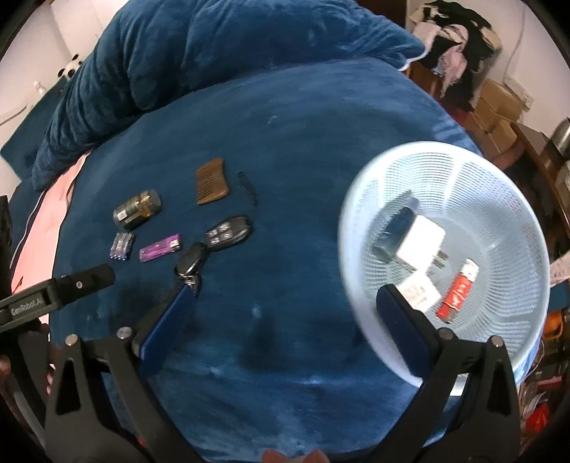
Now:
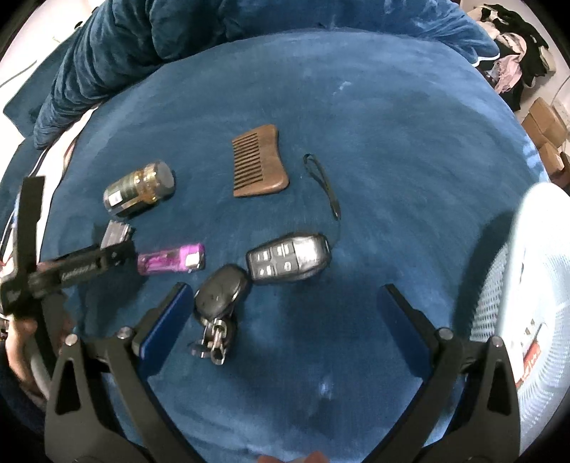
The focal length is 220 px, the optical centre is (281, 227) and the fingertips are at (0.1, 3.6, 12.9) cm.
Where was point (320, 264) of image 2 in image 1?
[245, 232]
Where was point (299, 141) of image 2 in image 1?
[237, 164]
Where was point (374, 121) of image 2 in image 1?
[288, 142]
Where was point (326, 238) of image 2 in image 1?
[248, 217]
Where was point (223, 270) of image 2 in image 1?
[192, 247]
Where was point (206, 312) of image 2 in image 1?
[182, 271]
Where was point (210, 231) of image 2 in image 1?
[184, 227]
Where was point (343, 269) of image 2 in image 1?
[259, 233]
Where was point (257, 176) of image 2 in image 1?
[210, 190]
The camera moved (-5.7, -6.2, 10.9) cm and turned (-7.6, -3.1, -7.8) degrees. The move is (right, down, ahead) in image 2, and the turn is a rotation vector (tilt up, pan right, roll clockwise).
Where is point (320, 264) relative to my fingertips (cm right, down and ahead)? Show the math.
Match in image 1: (245, 232)
Lens distortion: small
With the camera's turn undone = (245, 232) rotated by (7.6, 3.1, 7.8) degrees = (259, 199)
Parallax in y = 199 − 264 = -65 px
Pixels from centre = 199 − 227 = -28 px
Depth = (focal length × move down − pixels from centre × move ahead) ÷ parallax = (220 × (-6.2) − (-28) × 10.9) ÷ (-65) = (-1364 − (-305.2)) ÷ (-65) = -1058.8 ÷ (-65) = 16.3 cm
Right of the camera = (x − centre x) × depth ÷ focal length = (320 − 281) × 16.3 ÷ 220 = 2.9 cm
Down from the camera = (y − centre y) × depth ÷ focal length = (264 − 227) × 16.3 ÷ 220 = 2.7 cm
Offset = (right, down, depth) − fingertips = (2.9, 2.7, 16.3) − (0.1, 3.6, 12.9) = (2.8, -0.9, 3.4) cm
Is that point where the fingertips would close? no
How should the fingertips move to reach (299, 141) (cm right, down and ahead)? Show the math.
Match in image 1: (237, 164)
Lens distortion: too large to triangulate
Depth ≈ 21.9 cm
Right of the camera ≈ 1.9 cm
Down from the camera ≈ -9.1 cm
Offset = (right, down, depth) − fingertips = (1.9, -9.1, 21.9) − (0.1, 3.6, 12.9) = (1.8, -12.7, 9.0) cm
Is that point where the fingertips would close? no
